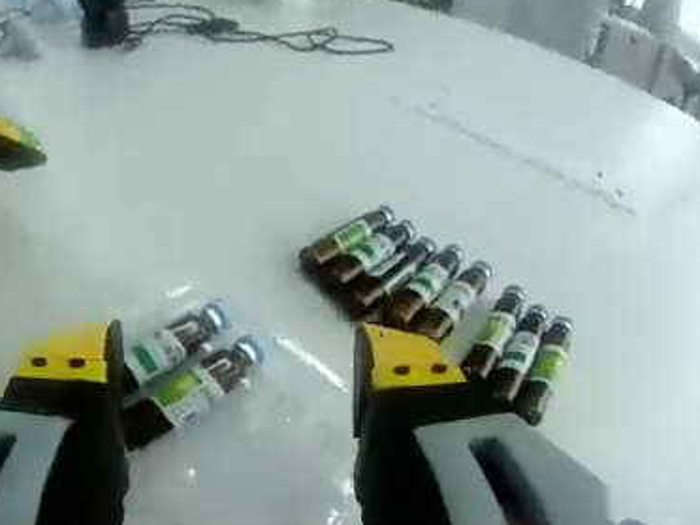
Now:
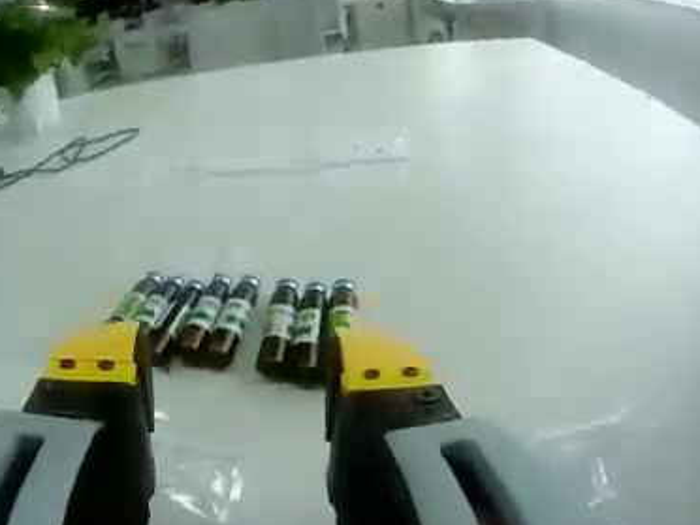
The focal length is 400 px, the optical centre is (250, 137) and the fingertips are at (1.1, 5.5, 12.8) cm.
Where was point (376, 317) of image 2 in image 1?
[572, 366]
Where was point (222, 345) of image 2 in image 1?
[436, 329]
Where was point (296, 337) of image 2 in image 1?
[506, 360]
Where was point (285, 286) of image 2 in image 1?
[513, 294]
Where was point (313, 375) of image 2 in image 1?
[495, 403]
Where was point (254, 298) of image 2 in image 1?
[481, 290]
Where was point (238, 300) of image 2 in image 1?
[466, 284]
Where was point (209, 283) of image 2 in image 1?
[442, 250]
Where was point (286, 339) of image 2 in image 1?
[498, 356]
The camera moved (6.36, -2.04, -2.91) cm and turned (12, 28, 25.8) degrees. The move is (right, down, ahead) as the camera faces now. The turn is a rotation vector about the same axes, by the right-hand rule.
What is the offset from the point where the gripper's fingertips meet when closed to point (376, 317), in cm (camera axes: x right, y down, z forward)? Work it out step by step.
Match in image 1: (572, 366)
Lens distortion: too large to triangulate
Depth by eye ≈ 22.0 cm
Right of the camera ≈ 7.7 cm
Down from the camera ≈ 11.1 cm
From the fingertips = (right, down, depth) − fingertips = (7.7, 11.1, 22.0) − (1.1, 5.5, 12.8) = (6.6, 5.6, 9.2) cm
Is that point where the fingertips would close? no
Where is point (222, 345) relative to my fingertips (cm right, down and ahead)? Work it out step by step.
Match in image 1: (436, 329)
Lens distortion: too large to triangulate
Depth by eye ≈ 20.6 cm
Right of the camera ≈ -1.6 cm
Down from the camera ≈ 11.9 cm
From the fingertips = (right, down, depth) − fingertips = (-1.6, 11.9, 20.6) − (1.1, 5.5, 12.8) = (-2.7, 6.4, 7.8) cm
Is that point where the fingertips would close? no
